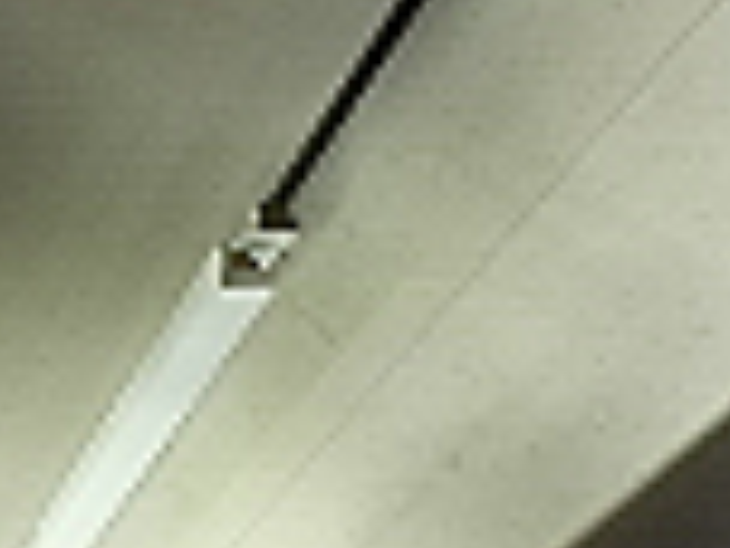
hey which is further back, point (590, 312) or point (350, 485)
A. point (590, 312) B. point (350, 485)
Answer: B
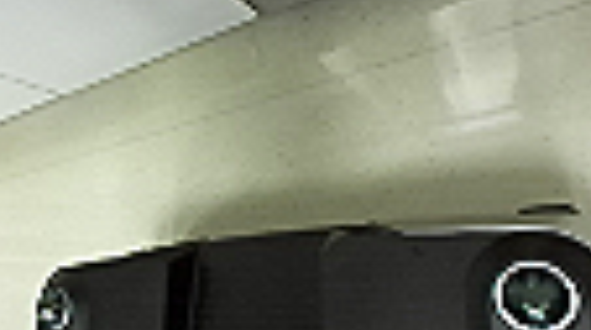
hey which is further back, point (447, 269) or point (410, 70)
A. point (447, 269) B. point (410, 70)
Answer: B
